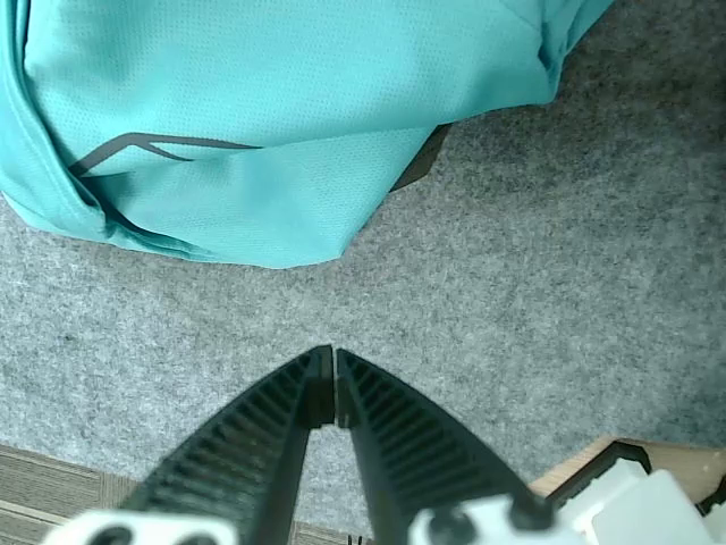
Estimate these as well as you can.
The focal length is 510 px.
The estimated depth of the spot at pixel 99,450 from the camera is 28 centimeters.
Depth-wise, of the spot at pixel 234,357 and the spot at pixel 212,452, the nearer is the spot at pixel 212,452.
Seen from the camera, the spot at pixel 610,489 lies at a depth of 23 centimeters.
The depth of the spot at pixel 369,273 is 23 centimeters.
Measured from the camera, the spot at pixel 302,337 is 25 centimeters away.
Seen from the camera, the spot at pixel 19,275 lies at a depth of 26 centimeters.
The spot at pixel 19,275 lies at a distance from the spot at pixel 610,489 of about 30 centimeters.
